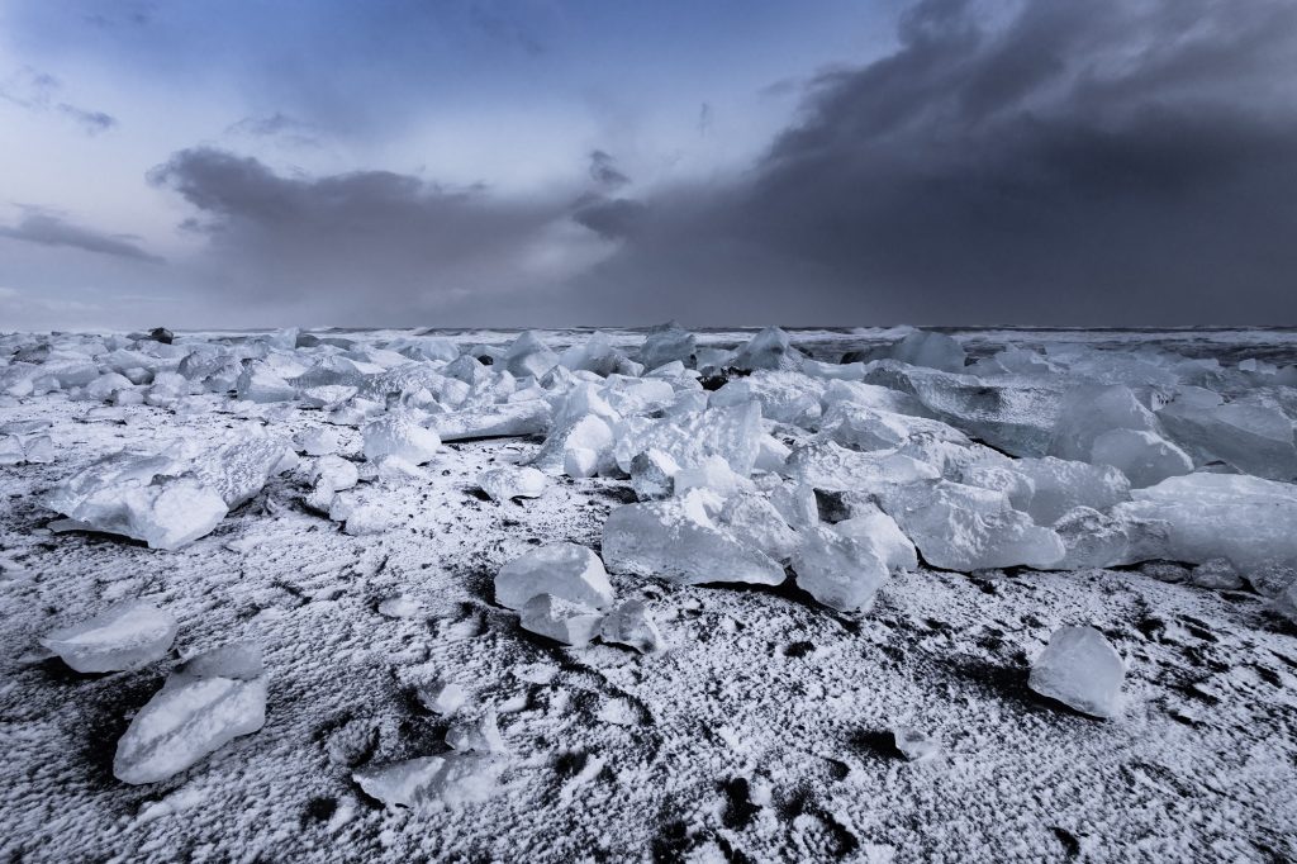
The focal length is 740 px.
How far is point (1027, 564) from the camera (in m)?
2.148
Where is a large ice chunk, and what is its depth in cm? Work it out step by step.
Location: (141, 499)
Endpoints: (50, 492), (227, 508)
Span in the image = √((227 - 50)² + (508 - 492)²) = 178 px
Physical span ≈ 51.4 cm
Distance from the camera = focal length × physical span / span in the image = 740 × 51.4 / 178 = 213.7 cm
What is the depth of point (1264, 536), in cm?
206.8
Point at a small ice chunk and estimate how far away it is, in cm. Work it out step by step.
Location: (683, 545)
Endpoints: (603, 526), (782, 569)
Span in the image = √((782 - 603)² + (569 - 526)²) = 184 px
Physical span ≈ 49.3 cm
Distance from the camera = focal length × physical span / span in the image = 740 × 49.3 / 184 = 198.3 cm
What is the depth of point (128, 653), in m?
1.527
